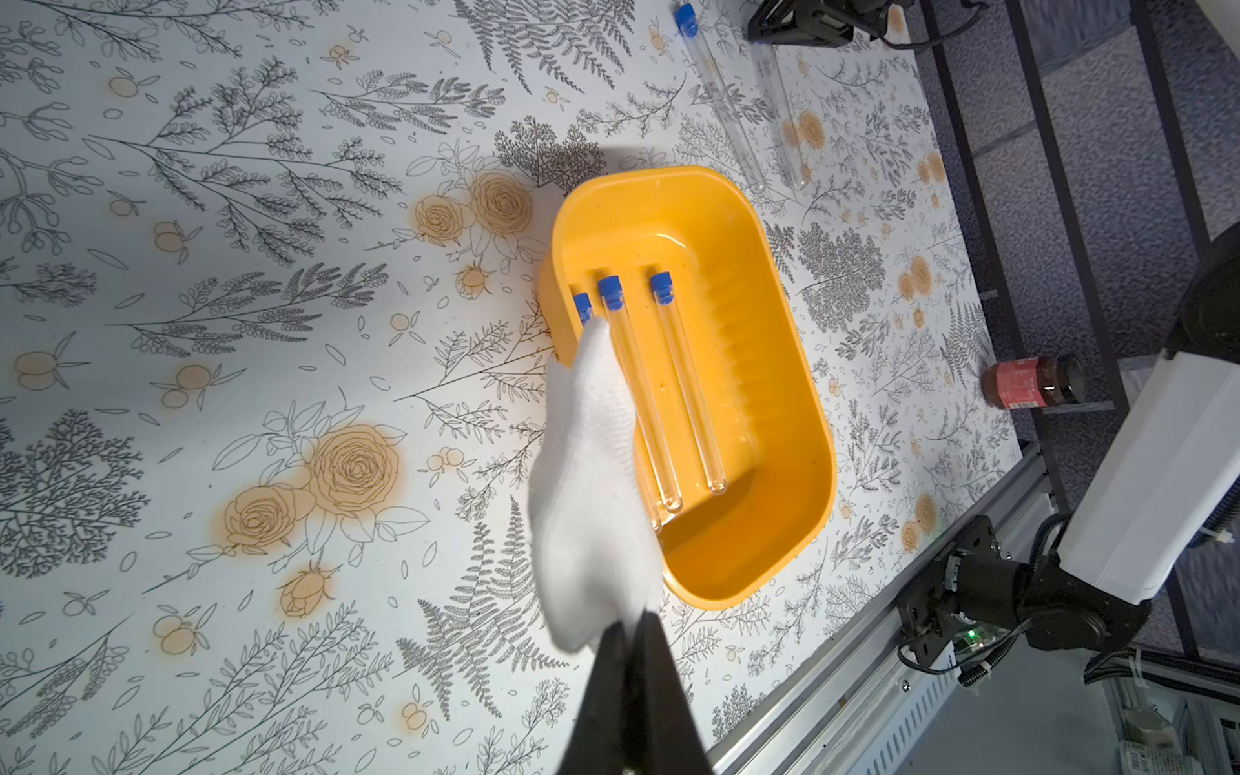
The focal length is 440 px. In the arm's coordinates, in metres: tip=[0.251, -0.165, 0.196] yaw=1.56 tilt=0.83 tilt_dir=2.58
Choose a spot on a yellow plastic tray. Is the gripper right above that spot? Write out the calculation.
Yellow plastic tray: pixel (639, 224)
Spot straight below the gripper: (470, 542)
Error right in the image ~ 0.100 m
Error up in the image ~ 0.202 m
Image right, in the arm's axes = (cos(yaw), sin(yaw)) = (cos(1.56), sin(1.56)) = (0.011, 1.000)
Image up, in the arm's axes = (-sin(yaw), cos(yaw)) = (-1.000, 0.011)
Move = error right * image right + error up * image up = 0.100 * (0.011, 1.000) + 0.202 * (-1.000, 0.011) = (-0.201, 0.102) m
New position = tip + move = (0.251, -0.165) + (-0.201, 0.102) = (0.050, -0.063) m
Distance to move = sqrt((-0.201)**2 + 0.102**2) = 0.225 m
Lined up (within 0.02 m)? 0.225 >= 0.02, so no
